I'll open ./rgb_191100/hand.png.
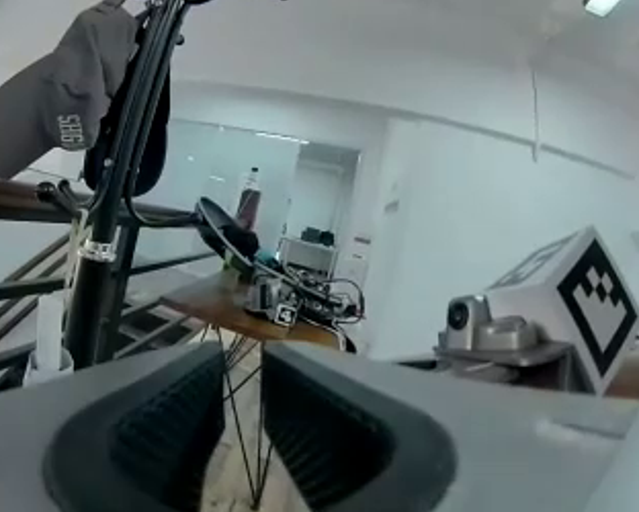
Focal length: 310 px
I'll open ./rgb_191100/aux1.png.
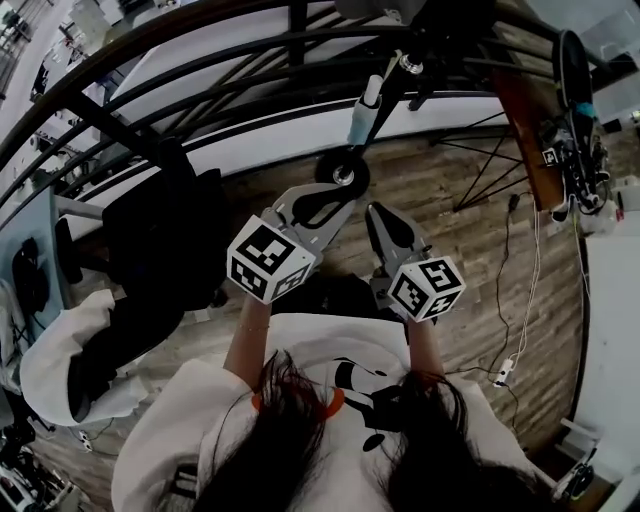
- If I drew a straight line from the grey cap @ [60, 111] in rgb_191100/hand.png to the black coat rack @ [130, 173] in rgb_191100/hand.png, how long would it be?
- About 0.13 meters
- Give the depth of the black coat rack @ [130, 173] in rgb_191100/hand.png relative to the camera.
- About 0.35 meters
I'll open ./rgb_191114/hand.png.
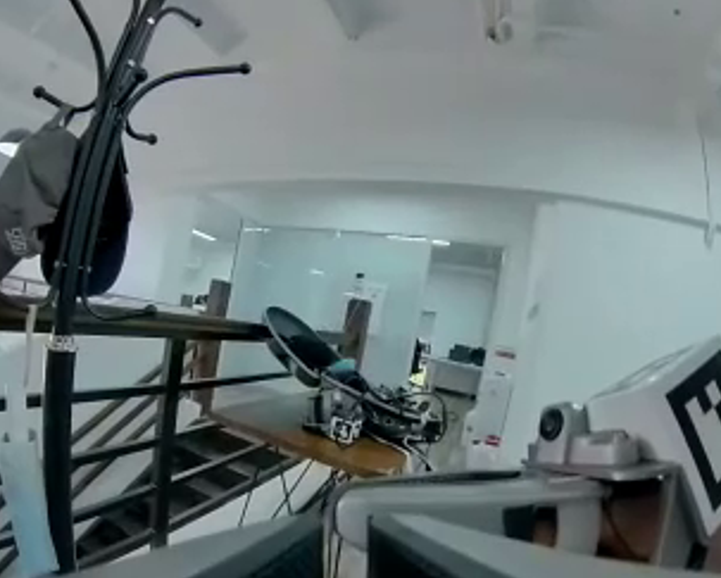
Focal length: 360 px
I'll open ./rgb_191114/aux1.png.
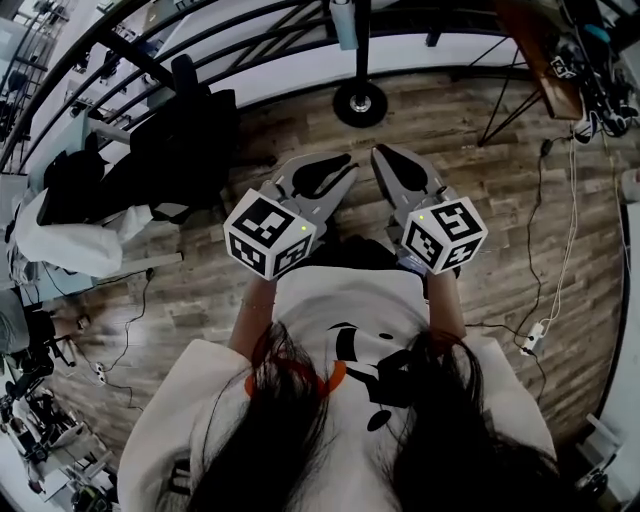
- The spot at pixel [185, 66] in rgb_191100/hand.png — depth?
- About 2.26 meters
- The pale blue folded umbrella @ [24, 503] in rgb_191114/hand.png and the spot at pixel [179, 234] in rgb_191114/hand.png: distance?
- About 3.82 meters
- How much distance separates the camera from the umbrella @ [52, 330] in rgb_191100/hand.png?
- About 0.28 meters
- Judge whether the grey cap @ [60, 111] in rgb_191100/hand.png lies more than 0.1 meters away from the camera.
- Yes
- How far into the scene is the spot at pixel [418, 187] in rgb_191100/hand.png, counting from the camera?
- About 2.47 meters
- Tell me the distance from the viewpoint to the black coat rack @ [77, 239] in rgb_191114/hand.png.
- About 0.46 meters
